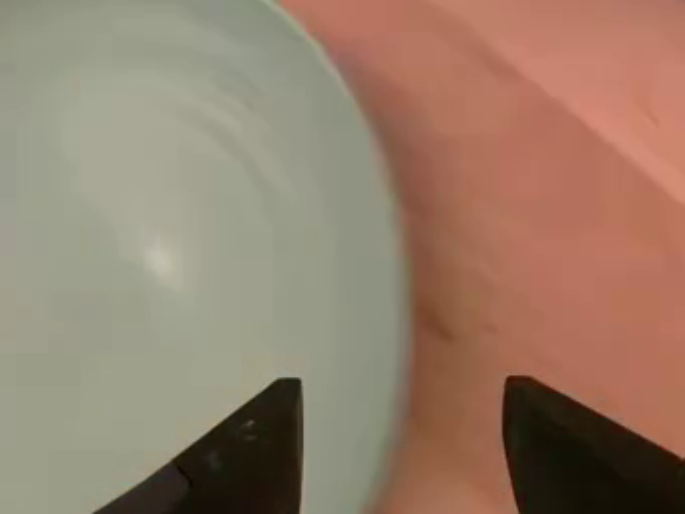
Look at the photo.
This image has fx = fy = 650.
Q: In terms of depth, which comes first from the camera: pixel (171,249) or pixel (649,362)?
(a) pixel (171,249)
(b) pixel (649,362)
A: (b)
Q: What depth would a depth sensor at the camera report for pixel (227,229)?
(a) 337mm
(b) 537mm
(c) 855mm
(d) 212mm
A: (d)
Q: closest to cam between pixel (611,380) and pixel (348,276)?
(a) pixel (611,380)
(b) pixel (348,276)
A: (a)
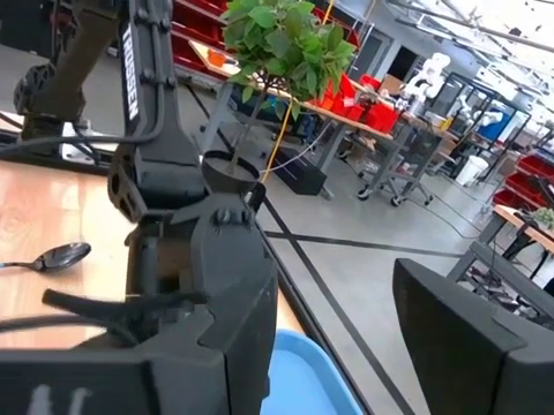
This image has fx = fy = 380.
Q: In terms of depth, which comes first from the camera: pixel (34,395) or pixel (349,261)?
(a) pixel (349,261)
(b) pixel (34,395)
A: (b)
Q: What depth would a depth sensor at the camera report for pixel (357,337)?
(a) 2009mm
(b) 7784mm
(c) 3954mm
A: (a)
Q: closest to cam between pixel (413,114) and pixel (237,385)?
(a) pixel (413,114)
(b) pixel (237,385)
A: (b)
